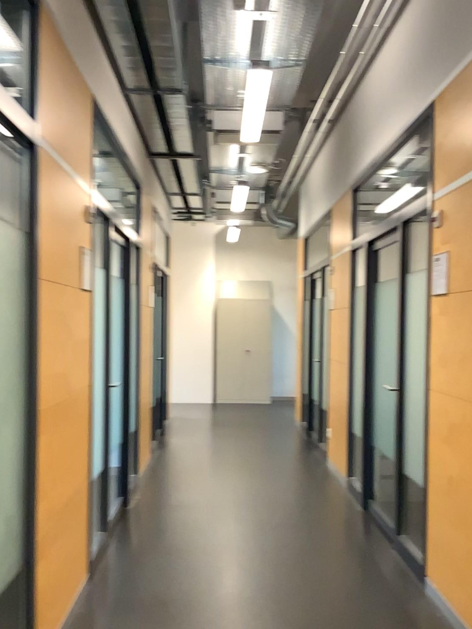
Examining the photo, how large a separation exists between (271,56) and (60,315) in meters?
2.54

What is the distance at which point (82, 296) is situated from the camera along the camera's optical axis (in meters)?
3.38

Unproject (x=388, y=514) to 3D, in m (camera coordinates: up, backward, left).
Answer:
(-1.33, -4.48, -1.02)

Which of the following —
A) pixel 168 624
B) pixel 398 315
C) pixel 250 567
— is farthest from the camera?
pixel 398 315

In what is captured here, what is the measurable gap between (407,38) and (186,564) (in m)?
3.31

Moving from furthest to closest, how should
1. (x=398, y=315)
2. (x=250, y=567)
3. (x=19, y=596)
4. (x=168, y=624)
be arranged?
(x=398, y=315)
(x=250, y=567)
(x=168, y=624)
(x=19, y=596)

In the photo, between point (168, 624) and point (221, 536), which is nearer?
point (168, 624)

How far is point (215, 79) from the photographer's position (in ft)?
16.5

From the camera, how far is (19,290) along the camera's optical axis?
249 centimetres

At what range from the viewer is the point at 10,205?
239 cm

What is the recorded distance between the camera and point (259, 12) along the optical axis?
3.98 meters

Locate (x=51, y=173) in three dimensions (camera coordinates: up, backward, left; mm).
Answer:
(593, -2862, 779)

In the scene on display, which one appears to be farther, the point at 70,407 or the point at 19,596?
the point at 70,407

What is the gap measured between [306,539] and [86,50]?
3193mm

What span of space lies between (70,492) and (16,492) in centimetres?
74

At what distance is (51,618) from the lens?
2896 millimetres

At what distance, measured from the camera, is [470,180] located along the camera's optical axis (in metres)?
3.02

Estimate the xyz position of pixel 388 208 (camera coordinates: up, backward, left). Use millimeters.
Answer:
(669, -4311, -965)

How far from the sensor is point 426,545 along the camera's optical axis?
10.7ft

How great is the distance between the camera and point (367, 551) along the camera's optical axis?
13.7ft

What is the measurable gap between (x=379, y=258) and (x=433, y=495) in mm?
1992

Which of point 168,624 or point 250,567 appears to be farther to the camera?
point 250,567

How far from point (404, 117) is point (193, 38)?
1.38 meters
